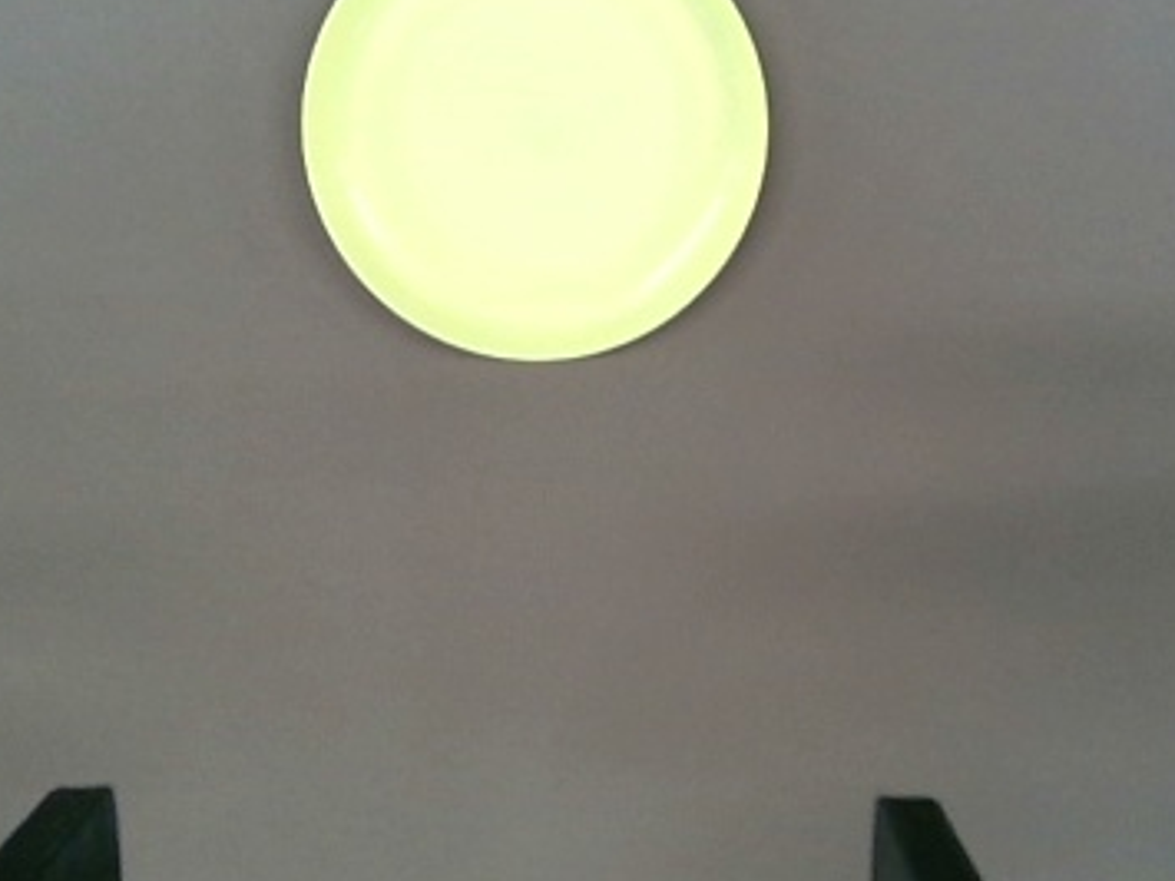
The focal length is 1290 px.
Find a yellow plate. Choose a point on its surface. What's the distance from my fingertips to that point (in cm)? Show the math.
Where the fingertips would meet: pixel (509, 829), depth ≈ 16.4 cm
Yellow plate: pixel (534, 120), depth ≈ 52.2 cm
Ahead = object depth − fingertip depth = 52.2 − 16.4 = 35.8 cm
Right of the fingertips ≈ -1.4 cm
Down from the fingertips ≈ -15.8 cm
Total distance = √(ahead² + right² + down²) = √(35.8² + (-1.4)² + (-15.8)²) = 39.2 cm
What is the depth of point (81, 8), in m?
0.517
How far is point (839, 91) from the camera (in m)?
0.527
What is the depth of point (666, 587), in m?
0.575
